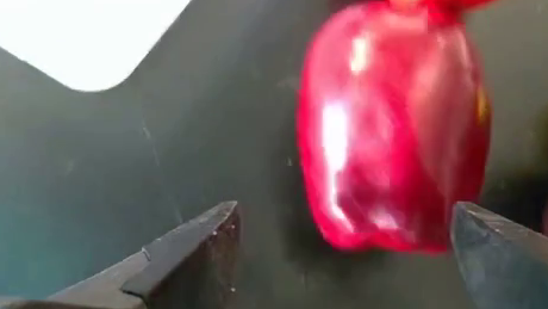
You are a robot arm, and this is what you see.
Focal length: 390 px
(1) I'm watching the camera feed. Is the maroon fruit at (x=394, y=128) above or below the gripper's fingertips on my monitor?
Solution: above
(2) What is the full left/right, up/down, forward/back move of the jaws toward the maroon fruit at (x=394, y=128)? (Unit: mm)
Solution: right by 15 mm; up by 21 mm; forward by 22 mm
